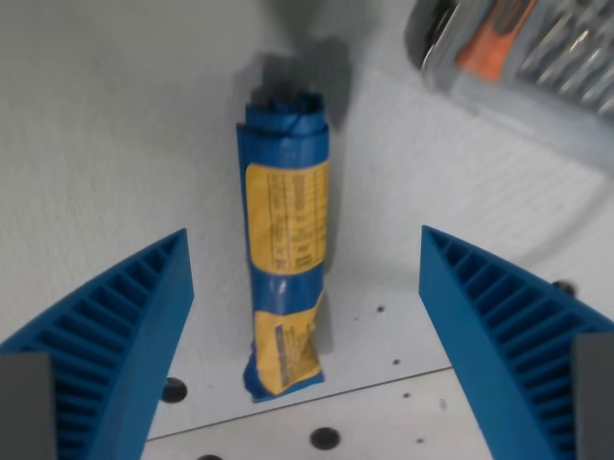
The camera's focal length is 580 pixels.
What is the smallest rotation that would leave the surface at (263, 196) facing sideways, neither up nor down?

54 degrees

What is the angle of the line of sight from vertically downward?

27 degrees

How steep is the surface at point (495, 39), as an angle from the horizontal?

2 degrees

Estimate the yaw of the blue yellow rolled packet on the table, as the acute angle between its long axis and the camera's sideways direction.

90 degrees

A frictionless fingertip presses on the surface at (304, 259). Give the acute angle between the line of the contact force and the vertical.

22 degrees

